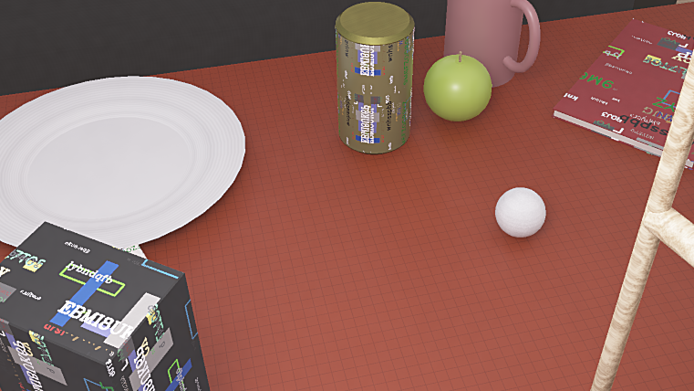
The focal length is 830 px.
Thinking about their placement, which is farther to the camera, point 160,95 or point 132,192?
point 160,95

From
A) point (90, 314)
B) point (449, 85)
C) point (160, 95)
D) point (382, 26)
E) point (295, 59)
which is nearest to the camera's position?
point (90, 314)

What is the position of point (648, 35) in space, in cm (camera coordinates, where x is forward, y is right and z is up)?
(87.6, 32.1, 17.0)

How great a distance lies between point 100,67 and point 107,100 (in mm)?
269

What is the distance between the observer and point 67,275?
42.4cm

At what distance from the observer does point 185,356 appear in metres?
0.452

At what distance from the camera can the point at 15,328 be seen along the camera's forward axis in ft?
1.318

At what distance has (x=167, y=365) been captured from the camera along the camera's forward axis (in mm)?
436

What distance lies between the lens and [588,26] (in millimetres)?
910

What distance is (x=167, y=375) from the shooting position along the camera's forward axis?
1.441 feet

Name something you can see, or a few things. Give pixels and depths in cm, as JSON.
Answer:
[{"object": "book", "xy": [650, 89], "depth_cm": 80.3}, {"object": "mug", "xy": [491, 13], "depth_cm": 76.9}, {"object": "plate", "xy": [104, 162], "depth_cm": 74.4}, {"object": "ball", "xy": [520, 212], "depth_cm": 64.4}]

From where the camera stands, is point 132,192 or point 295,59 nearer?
point 132,192

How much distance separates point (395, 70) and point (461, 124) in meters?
0.120

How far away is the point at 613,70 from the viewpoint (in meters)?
0.828

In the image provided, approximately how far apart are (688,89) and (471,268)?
37.2 centimetres

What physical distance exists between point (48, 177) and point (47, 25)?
339 millimetres

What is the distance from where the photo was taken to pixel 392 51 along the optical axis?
2.220 ft

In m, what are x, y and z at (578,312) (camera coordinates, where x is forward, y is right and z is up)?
(0.613, 0.171, -0.087)
